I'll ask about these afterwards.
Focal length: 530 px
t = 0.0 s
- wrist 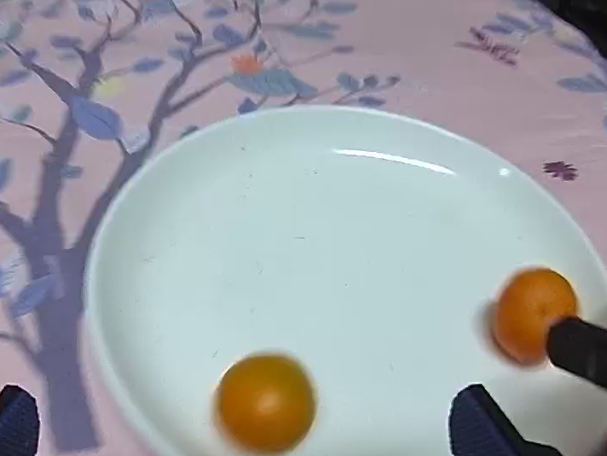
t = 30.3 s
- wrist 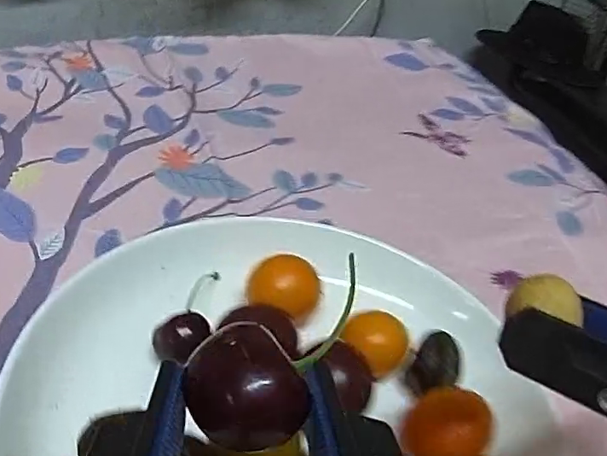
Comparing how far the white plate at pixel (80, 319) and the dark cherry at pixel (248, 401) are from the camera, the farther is the white plate.
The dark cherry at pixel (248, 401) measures 2.5cm across.
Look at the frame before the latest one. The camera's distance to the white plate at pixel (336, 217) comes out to 28.9cm.
